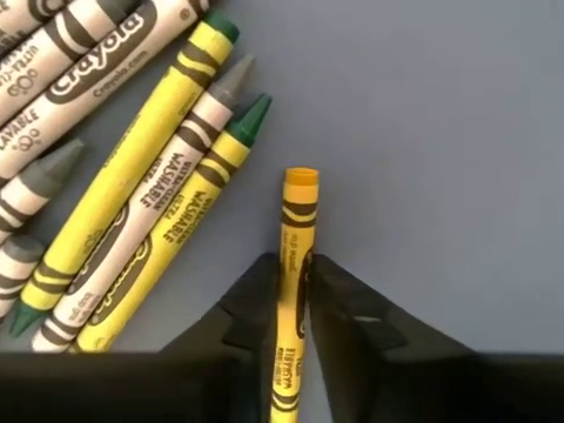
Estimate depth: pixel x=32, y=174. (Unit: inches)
Approximately 3.4 inches.
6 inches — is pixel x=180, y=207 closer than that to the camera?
yes
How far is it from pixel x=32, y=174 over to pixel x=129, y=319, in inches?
The distance is about 1.8 inches.
